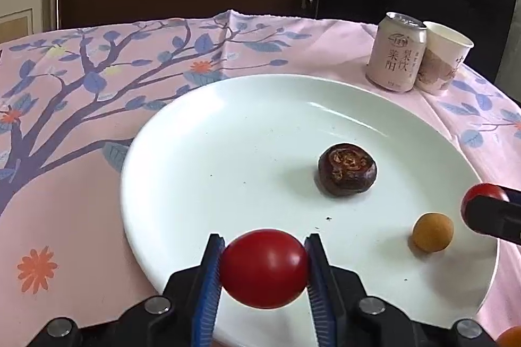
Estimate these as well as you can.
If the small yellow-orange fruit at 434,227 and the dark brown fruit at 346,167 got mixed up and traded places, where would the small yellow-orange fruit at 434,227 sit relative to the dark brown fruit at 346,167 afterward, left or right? left
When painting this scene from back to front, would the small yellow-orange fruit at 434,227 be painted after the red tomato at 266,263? no
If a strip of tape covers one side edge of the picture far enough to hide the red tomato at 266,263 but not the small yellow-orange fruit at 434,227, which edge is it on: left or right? left
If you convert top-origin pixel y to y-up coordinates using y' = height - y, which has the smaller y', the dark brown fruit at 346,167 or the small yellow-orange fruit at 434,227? the small yellow-orange fruit
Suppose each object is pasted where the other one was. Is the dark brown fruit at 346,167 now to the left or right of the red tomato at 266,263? left
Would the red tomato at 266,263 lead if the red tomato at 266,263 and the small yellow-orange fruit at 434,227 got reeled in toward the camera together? yes
